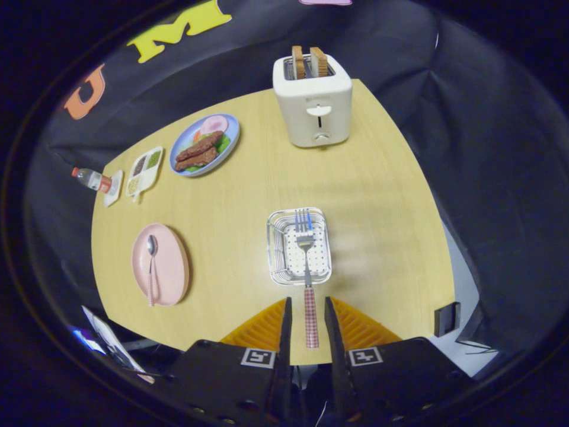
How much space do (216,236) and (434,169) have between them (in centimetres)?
97.8

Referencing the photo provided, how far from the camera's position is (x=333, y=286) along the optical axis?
28.1 centimetres

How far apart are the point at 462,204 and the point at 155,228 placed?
3.938ft

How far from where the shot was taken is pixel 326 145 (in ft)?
1.196

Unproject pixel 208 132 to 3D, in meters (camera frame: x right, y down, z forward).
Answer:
(-0.206, -0.241, 0.432)

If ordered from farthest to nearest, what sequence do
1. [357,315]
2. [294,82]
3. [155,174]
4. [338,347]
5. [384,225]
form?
[155,174]
[384,225]
[294,82]
[357,315]
[338,347]

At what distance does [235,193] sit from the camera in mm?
377

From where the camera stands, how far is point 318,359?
9.35 inches

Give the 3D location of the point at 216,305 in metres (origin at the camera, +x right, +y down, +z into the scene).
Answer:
(-0.141, 0.203, 0.317)

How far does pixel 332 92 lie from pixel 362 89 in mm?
321

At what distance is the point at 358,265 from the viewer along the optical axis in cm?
28.3

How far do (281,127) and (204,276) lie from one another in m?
0.406

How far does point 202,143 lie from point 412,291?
556 millimetres

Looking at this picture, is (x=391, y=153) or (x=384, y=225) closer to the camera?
(x=384, y=225)

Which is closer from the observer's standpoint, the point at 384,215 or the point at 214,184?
the point at 384,215

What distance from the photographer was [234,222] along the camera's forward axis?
35.9 centimetres

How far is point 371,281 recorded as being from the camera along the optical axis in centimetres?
26.9

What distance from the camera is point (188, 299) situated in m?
0.332

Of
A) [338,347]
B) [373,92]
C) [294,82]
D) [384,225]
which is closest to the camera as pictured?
[338,347]

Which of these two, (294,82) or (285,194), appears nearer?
(294,82)

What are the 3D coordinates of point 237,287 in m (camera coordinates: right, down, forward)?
(-0.091, 0.155, 0.320)

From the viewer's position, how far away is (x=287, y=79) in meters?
0.250

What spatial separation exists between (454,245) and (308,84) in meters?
1.245
